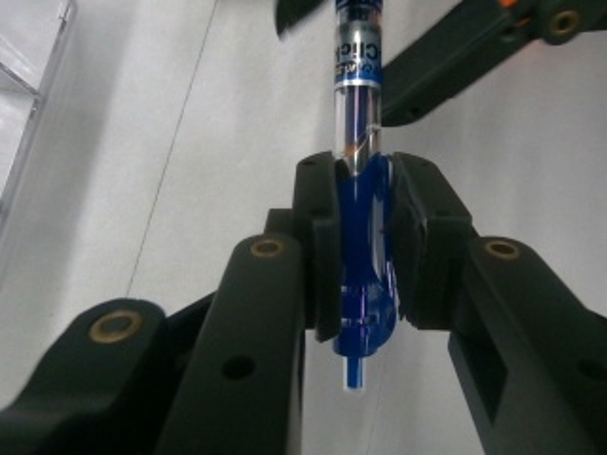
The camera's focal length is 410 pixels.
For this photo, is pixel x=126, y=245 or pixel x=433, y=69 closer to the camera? pixel x=433, y=69
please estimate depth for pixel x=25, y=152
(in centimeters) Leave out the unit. 14.8
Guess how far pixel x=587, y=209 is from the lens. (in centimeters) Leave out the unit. 15.8
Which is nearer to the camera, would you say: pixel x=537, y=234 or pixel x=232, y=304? pixel x=232, y=304
